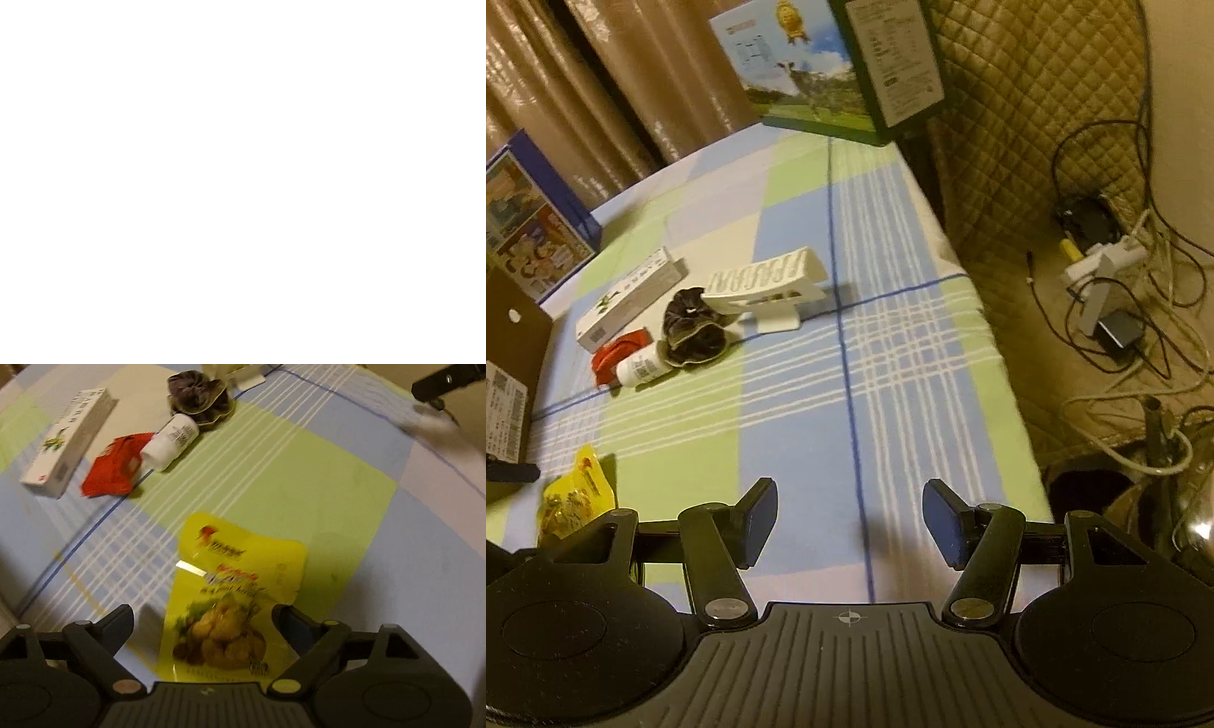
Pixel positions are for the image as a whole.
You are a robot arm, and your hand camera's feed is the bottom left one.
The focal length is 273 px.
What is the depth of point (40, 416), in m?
0.284
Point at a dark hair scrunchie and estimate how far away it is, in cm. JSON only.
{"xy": [199, 398], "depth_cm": 20.5}
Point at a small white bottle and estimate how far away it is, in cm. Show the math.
Pixel: (174, 443)
Endpoints: (157, 432), (180, 456)
Span in pixels = √((180 − 157)² + (456 − 432)²) = 33 px
Physical span ≈ 2.6 cm
Depth = focal length × physical span ÷ span in pixels = 273 × 2.6 ÷ 33 = 21.5 cm
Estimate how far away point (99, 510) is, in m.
0.209
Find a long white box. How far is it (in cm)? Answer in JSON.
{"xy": [72, 443], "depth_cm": 21.7}
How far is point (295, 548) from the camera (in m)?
0.173
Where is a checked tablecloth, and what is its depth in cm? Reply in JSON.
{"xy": [305, 465], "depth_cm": 20.1}
